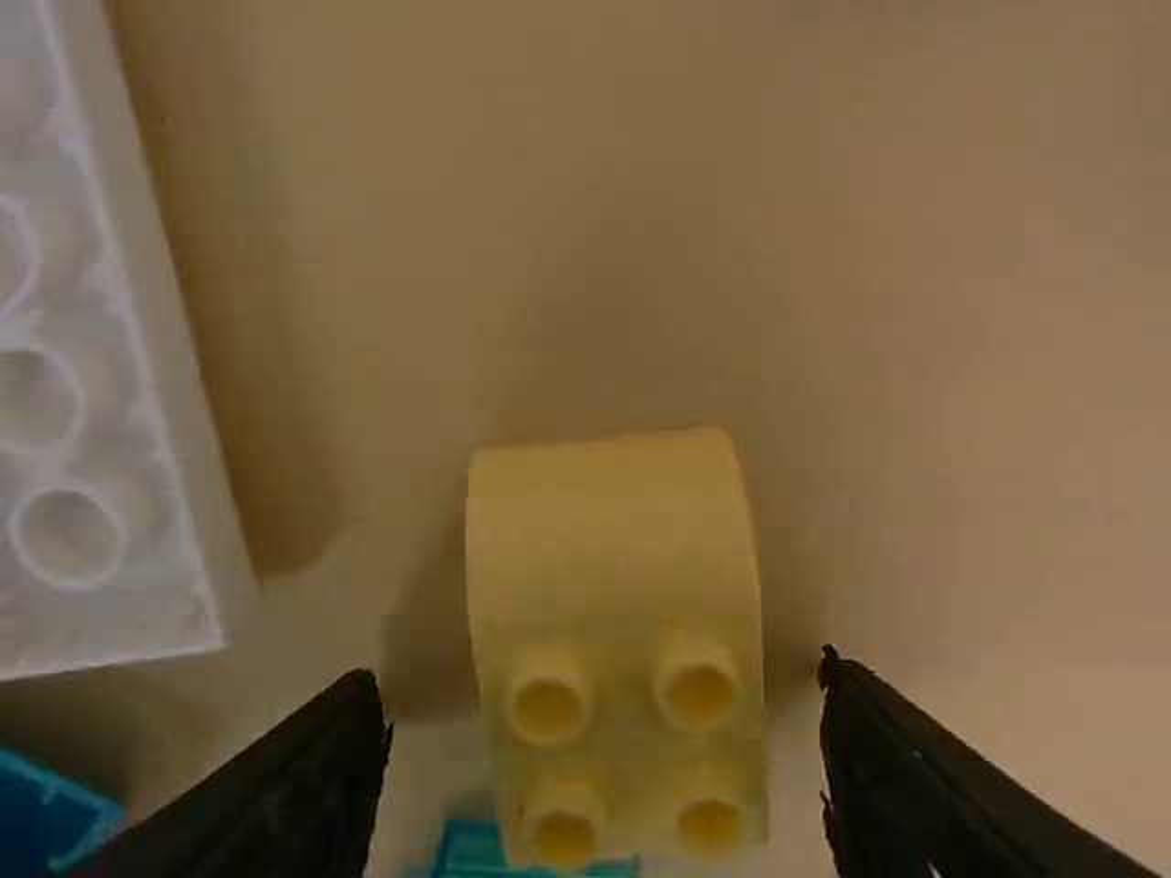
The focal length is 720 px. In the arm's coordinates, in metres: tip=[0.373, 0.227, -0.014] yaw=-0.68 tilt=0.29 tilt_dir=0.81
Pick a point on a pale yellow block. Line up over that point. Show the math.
Pale yellow block: pixel (615, 589)
Spot straight below the gripper: (604, 705)
Error right in the image ≈ 0.001 m
Error up in the image ≈ 0.021 m
Image right, in the arm's axes = (cos(yaw), sin(yaw)) = (cos(-0.68), sin(-0.68)) = (0.778, -0.629)
Image up, in the arm's axes = (-sin(yaw), cos(yaw)) = (0.629, 0.778)
Move = error right · image right + error up · image up = 0.001 · (0.778, -0.629) + 0.021 · (0.629, 0.778) = (0.014, 0.016) m
New position = tip + move = (0.373, 0.227) + (0.014, 0.016) = (0.387, 0.243) m
Length of the move = √(0.014² + 0.016²) = 0.021 m
Lined up to begin with (within 0.02 m)? 0.021 ≥ 0.02, so no
